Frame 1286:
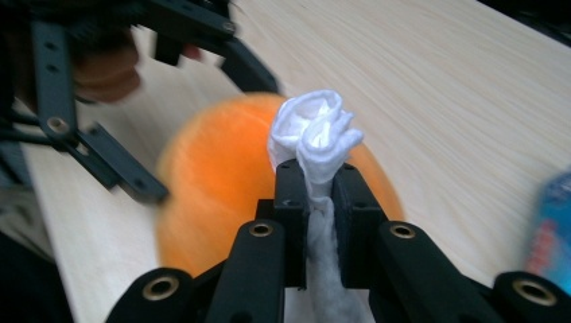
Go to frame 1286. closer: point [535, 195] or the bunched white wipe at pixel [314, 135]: bunched white wipe at pixel [314, 135]
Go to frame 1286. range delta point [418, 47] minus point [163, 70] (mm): 59
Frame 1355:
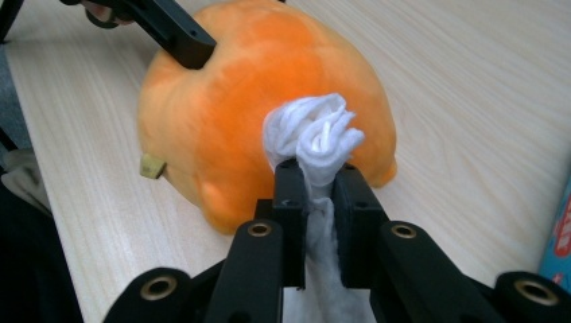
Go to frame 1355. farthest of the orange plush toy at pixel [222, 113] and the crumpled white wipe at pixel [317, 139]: orange plush toy
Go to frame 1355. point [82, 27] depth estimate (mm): 276
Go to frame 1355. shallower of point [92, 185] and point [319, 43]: point [319, 43]
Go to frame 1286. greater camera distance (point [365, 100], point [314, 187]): point [365, 100]
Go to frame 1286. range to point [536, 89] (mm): 329
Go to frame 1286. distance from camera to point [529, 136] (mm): 285
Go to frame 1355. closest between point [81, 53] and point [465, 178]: point [465, 178]
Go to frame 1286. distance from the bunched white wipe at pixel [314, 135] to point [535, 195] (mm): 252
